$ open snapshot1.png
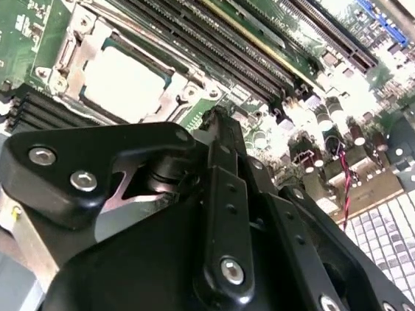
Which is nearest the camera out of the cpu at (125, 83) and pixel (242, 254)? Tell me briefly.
Pixel (242, 254).
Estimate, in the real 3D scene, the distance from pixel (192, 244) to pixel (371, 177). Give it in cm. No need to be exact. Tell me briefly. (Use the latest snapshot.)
Around 16 cm.
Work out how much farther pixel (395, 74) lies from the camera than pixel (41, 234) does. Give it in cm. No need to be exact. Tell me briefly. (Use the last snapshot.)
By about 10 cm.
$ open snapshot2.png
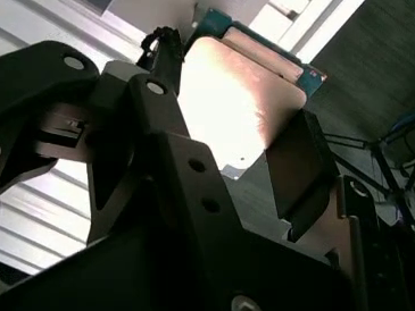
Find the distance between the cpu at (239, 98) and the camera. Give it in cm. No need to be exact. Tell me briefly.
The depth is 15 cm.
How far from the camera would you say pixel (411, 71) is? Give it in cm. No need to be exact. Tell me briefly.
Roughly 130 cm from the viewpoint.
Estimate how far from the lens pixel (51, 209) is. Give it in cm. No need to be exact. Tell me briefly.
Around 52 cm.
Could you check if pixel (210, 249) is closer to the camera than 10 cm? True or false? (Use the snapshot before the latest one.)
true
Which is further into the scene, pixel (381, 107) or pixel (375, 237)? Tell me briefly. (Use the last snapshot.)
Pixel (381, 107), by depth.
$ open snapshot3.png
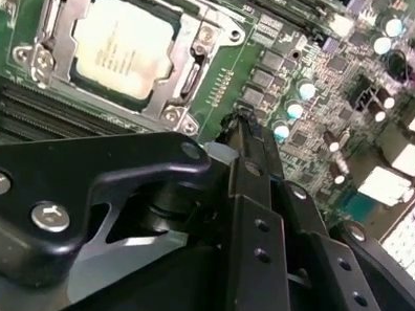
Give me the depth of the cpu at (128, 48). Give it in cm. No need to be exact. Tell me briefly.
Roughly 21 cm from the viewpoint.
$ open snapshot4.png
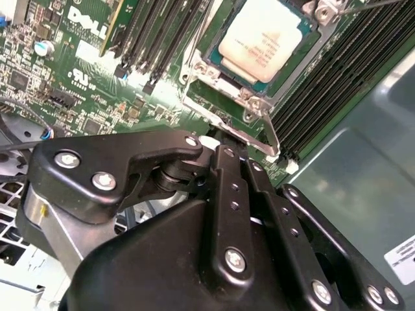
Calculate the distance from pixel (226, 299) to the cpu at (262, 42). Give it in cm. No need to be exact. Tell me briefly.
That's roughly 15 cm.
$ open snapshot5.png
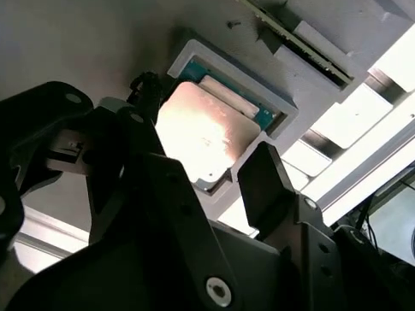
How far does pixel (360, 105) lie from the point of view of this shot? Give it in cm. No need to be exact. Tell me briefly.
I'd estimate 17 cm.
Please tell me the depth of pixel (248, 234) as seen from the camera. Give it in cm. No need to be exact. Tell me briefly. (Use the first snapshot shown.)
About 8 cm.
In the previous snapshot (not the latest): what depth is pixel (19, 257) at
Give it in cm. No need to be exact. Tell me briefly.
It's 19 cm away.
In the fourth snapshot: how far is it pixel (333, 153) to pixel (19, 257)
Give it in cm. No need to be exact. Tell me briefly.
Around 25 cm, point to point.
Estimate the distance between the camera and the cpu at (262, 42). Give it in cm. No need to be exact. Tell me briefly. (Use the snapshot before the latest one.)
I'd estimate 16 cm.
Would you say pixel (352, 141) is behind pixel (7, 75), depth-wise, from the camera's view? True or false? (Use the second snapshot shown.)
true
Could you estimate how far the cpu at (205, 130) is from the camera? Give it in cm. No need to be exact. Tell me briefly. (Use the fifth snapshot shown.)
That's 15 cm.
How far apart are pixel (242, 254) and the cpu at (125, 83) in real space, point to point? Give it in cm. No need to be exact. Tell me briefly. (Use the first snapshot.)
approx 13 cm
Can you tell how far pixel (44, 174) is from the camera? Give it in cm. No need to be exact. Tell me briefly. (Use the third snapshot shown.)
Roughly 8 cm.
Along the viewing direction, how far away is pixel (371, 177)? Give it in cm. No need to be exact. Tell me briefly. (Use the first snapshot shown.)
Approximately 20 cm.
